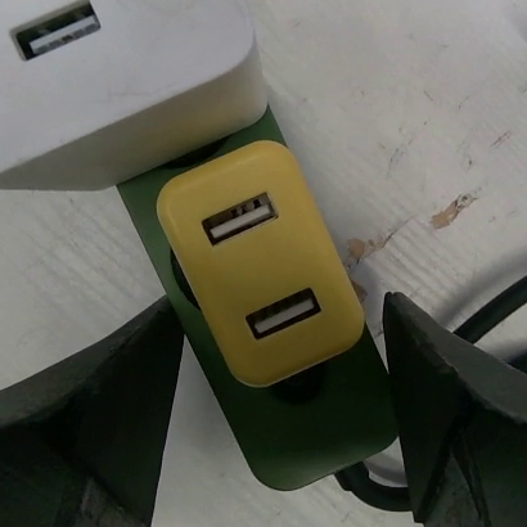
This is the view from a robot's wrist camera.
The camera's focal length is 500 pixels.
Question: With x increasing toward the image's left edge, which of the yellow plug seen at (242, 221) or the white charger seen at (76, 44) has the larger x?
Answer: the white charger

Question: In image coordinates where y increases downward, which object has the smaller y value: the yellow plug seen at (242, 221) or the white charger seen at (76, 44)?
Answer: the white charger

